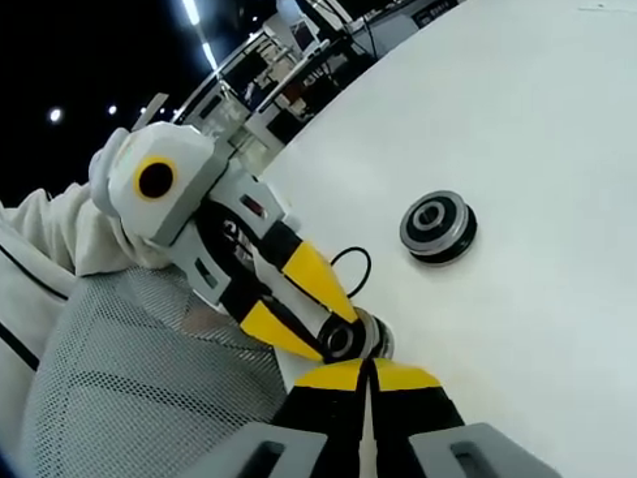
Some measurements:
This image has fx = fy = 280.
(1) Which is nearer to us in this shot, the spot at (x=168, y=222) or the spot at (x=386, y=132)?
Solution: The spot at (x=168, y=222).
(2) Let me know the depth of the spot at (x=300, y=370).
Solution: About 17.3 centimeters.
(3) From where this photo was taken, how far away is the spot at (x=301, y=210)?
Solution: About 32.0 centimeters.
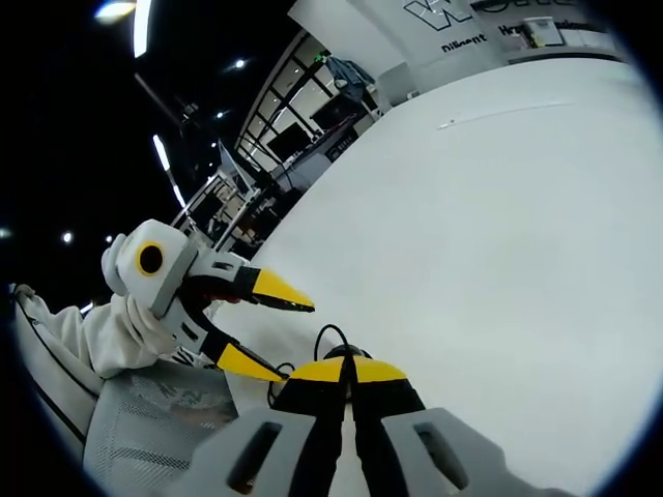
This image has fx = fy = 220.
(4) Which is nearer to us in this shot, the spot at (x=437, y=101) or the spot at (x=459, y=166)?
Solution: The spot at (x=459, y=166).
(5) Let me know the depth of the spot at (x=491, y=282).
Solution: About 12.4 centimeters.
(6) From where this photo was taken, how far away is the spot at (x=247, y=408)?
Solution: About 19.2 centimeters.
